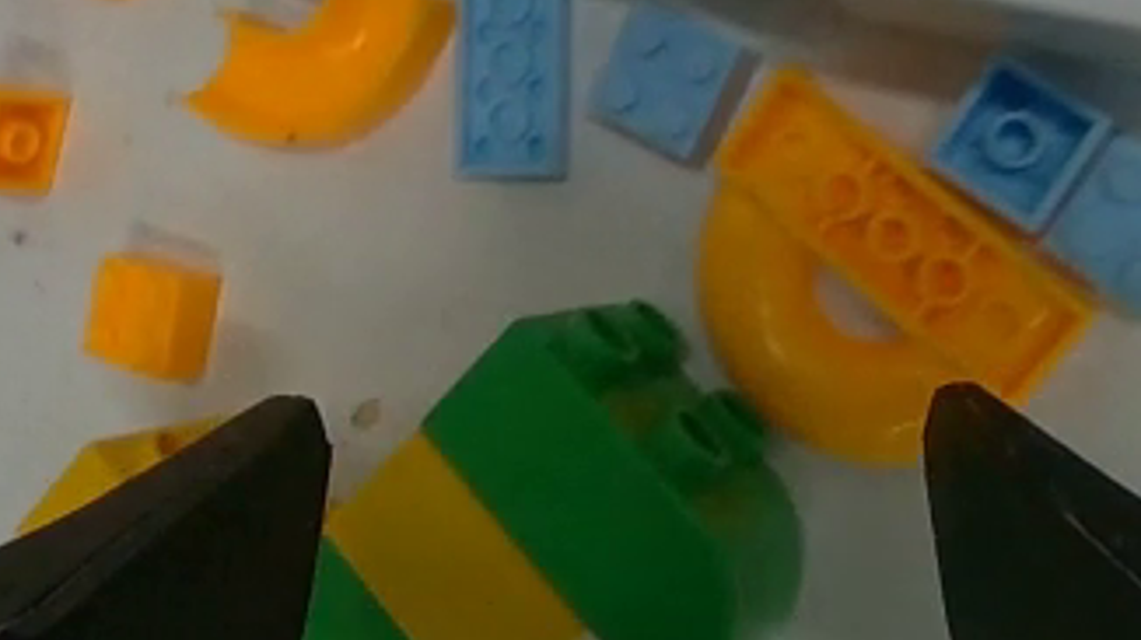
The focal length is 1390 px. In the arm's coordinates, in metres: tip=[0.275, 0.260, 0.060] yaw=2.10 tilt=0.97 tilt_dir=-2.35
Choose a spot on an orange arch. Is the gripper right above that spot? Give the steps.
Orange arch: pixel (841, 344)
Going straight down, the gripper lands at: (668, 410)
Offset right in the picture ≈ 0.016 m
Offset up in the picture ≈ 0.007 m
Picture right, in the arm's axes = (cos(yaw), sin(yaw)) = (cos(2.10), sin(2.10)) = (-0.505, 0.863)
Picture up, in the arm's axes = (-sin(yaw), cos(yaw)) = (-0.863, -0.505)
Move = offset right × picture right + offset up × picture up = 0.016 × (-0.505, 0.863) + 0.007 × (-0.863, -0.505) = (-0.014, 0.010) m
Target = tip + move = (0.275, 0.260) + (-0.014, 0.010) = (0.261, 0.270) m
Distance to move = √((-0.014)² + 0.010²) = 0.017 m
Lined up (within 0.02 m)? 0.017 < 0.02, so yes
